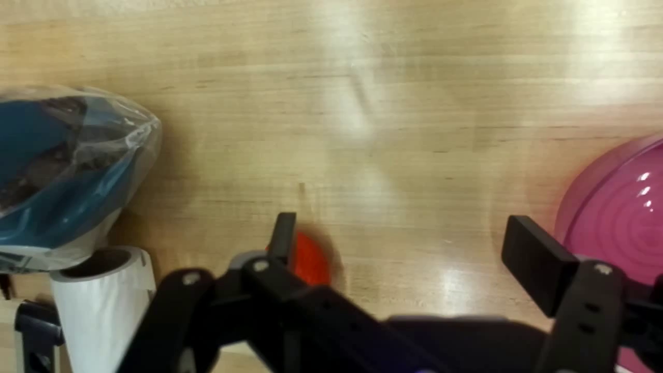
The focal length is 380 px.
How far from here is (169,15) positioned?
0.754 ft

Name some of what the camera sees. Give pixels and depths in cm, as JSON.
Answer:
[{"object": "magenta-pink bowl", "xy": [621, 218], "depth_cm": 19.8}, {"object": "white roll", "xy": [106, 306], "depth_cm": 24.8}, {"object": "bagged loaf", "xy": [67, 171], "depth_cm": 18.9}]

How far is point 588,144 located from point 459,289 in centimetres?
10.7

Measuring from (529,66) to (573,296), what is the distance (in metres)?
0.139

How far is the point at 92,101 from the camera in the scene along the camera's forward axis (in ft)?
0.681

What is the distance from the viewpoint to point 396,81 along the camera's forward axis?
0.210 m

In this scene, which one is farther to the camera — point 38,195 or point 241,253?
point 241,253

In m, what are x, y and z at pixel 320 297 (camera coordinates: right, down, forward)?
(-0.003, 0.027, 0.092)

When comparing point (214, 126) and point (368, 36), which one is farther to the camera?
point (214, 126)

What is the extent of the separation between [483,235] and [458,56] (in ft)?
0.333

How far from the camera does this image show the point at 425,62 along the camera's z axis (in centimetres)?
20.4

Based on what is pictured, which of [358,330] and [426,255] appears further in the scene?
[426,255]

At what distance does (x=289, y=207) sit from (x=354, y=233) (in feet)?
0.146

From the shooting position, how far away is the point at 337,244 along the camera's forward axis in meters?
0.244

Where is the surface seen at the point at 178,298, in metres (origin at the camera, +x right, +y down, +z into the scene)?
(-0.039, 0.028, 0.097)

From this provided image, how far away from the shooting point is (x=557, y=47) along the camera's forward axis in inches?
7.43

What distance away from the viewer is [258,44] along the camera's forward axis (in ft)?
0.729

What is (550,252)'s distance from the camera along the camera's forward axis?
5.00 inches
